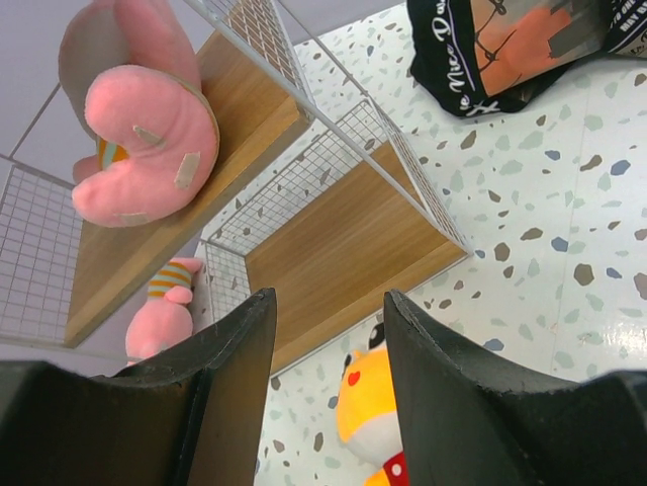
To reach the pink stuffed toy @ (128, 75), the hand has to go left.
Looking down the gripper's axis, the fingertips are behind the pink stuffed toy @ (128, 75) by 0.102 metres.
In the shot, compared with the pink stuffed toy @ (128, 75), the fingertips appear lower.
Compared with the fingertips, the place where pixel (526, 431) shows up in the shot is lower.
